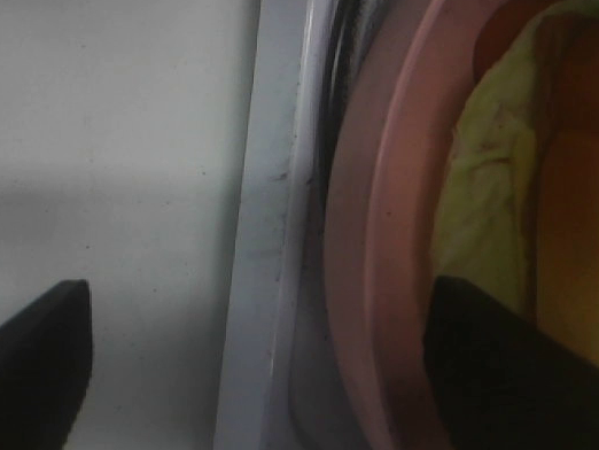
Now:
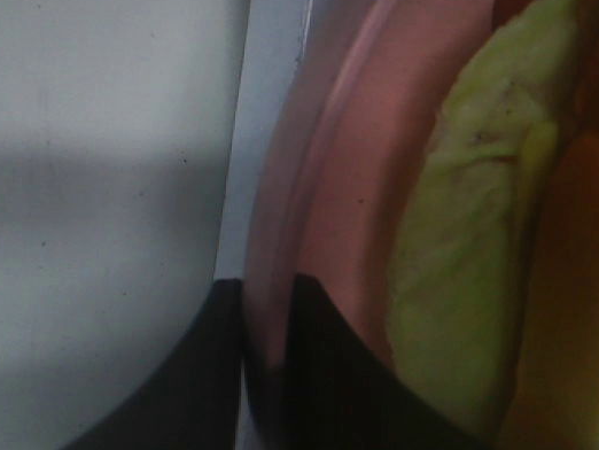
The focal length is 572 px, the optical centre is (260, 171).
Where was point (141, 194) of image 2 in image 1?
[168, 203]
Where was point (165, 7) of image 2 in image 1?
[185, 44]
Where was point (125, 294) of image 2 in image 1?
[156, 290]
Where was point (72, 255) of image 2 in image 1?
[111, 256]
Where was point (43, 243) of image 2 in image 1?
[87, 247]
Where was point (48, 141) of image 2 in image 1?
[91, 159]
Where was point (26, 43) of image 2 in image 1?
[73, 77]
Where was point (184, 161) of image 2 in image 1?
[203, 174]
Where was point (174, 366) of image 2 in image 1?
on the gripper
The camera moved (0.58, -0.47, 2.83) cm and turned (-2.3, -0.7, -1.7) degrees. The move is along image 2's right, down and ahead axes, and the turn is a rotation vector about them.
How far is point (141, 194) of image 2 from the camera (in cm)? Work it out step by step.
In image 1: (168, 203)
Lens distortion: small
With the camera's turn undone = (168, 203) rotated by (2.3, 0.7, 1.7) degrees = (175, 177)
Shift in x = 175 - 141 = 34 px
Pixels from centre = 175 - 260 = -85 px
Depth = (focal length * move right - pixels from centre * move ahead) / shift = (572 * 0.58 - (-85) * 2.83) / 34 = (331.76 - (-240.55)) / 34 = 572.31 / 34 = 16.8 cm
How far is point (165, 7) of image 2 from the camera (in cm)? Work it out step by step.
In image 1: (185, 44)
Lens distortion: small
With the camera's turn undone = (185, 44) rotated by (2.3, 0.7, 1.7) degrees = (196, 18)
Shift in x = 196 - 165 = 31 px
Pixels from centre = 196 - 260 = -64 px
Depth = (focal length * move right - pixels from centre * move ahead) / shift = (572 * 0.58 - (-64) * 2.83) / 31 = (331.76 - (-181.12)) / 31 = 512.88 / 31 = 16.5 cm
